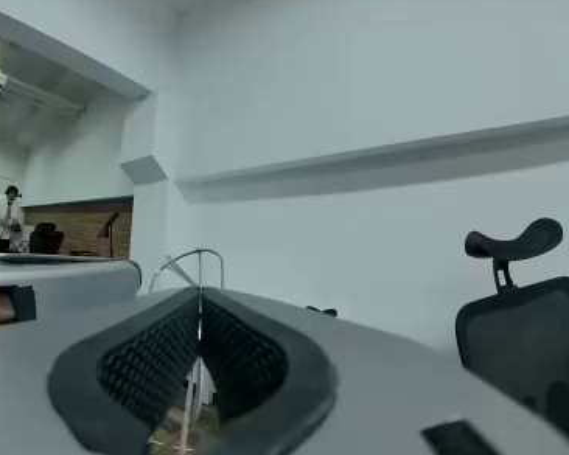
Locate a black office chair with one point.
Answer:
(521, 326)

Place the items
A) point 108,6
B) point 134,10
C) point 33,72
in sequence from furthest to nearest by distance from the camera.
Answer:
1. point 33,72
2. point 134,10
3. point 108,6

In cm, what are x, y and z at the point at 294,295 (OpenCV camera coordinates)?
(5.9, 35.2, 126.0)

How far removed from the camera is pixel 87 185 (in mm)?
1919

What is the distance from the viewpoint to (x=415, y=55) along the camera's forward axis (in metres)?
0.912

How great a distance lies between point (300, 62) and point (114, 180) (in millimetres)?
1844

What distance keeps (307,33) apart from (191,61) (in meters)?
0.912

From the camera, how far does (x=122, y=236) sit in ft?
5.865

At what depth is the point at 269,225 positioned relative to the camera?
1321 millimetres

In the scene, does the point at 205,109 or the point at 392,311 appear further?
the point at 205,109

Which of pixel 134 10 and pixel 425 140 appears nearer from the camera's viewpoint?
pixel 425 140

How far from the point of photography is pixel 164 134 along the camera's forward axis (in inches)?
51.24

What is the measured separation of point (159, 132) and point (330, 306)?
141.7cm

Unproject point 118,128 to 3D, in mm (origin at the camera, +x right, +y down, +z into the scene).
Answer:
(-1598, -953, 1773)

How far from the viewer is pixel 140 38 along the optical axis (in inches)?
44.99

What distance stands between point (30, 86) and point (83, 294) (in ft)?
11.866

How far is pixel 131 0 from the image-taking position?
99.9 centimetres

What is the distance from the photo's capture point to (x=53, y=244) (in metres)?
1.987
